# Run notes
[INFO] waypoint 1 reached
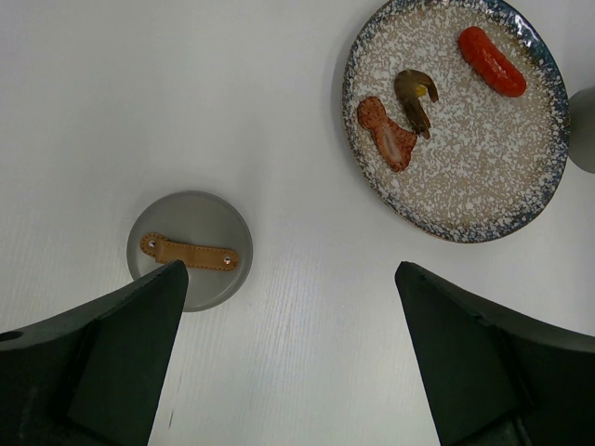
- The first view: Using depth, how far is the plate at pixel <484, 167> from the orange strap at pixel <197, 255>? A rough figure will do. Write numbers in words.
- thirty-two centimetres
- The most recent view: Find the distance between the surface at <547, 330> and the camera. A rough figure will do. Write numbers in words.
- eight centimetres
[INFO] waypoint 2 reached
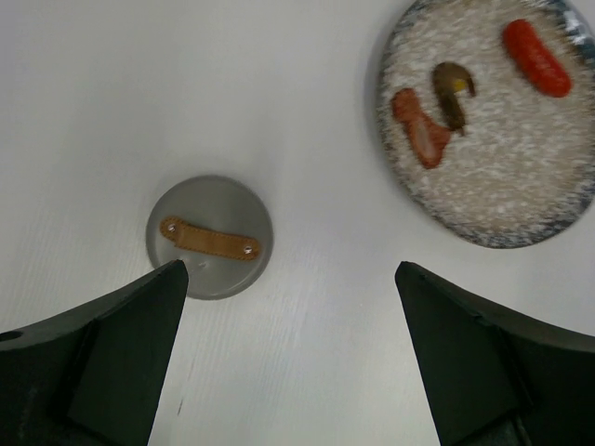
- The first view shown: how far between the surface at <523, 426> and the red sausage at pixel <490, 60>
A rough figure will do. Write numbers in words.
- forty centimetres
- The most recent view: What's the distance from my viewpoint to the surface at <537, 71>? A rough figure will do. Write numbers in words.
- thirty-six centimetres
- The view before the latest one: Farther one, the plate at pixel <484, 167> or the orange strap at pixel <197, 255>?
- the plate
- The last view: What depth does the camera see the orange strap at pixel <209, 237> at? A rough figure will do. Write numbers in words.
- twenty-nine centimetres
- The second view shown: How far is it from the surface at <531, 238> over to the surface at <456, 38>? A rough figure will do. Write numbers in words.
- twenty-two centimetres
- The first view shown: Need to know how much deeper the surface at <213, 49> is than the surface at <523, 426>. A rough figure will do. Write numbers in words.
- twenty-seven centimetres
